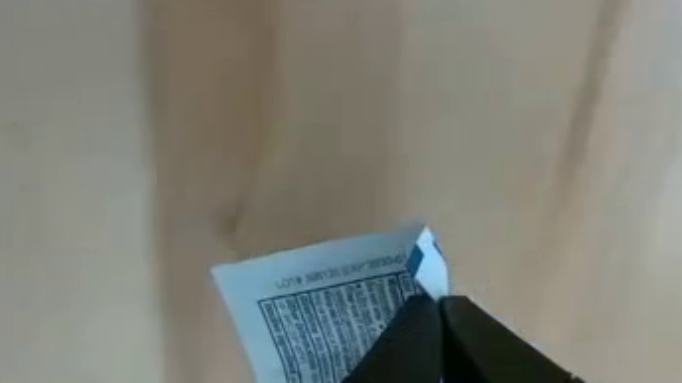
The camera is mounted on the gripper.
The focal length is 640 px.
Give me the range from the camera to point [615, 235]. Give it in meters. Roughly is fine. 0.14
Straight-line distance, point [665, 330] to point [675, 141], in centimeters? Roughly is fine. 5
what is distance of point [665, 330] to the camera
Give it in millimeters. 150
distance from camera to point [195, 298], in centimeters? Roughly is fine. 13
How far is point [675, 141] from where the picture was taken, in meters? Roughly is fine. 0.13
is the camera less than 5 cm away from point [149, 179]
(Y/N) N
